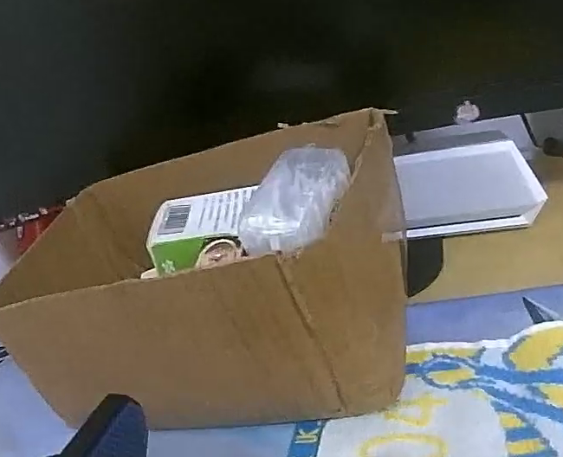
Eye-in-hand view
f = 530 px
Between the spot at column 6, row 376 and the spot at column 50, row 57, what's closest to the camera?
The spot at column 50, row 57
Distance of the spot at column 309, row 119 from the lens in inches?
~13.5 inches
Please report the distance between the lens and the spot at column 206, row 349. In inches, please.
~9.6 inches
How far from the spot at column 206, row 349 is the spot at column 6, row 376 in inches?
~11.0 inches
Give the depth of the spot at column 331, row 168 relative to the camera. In inches, please.
~8.9 inches
How far off is the spot at column 542, row 93 from whoever took this picture in inches?
~11.6 inches
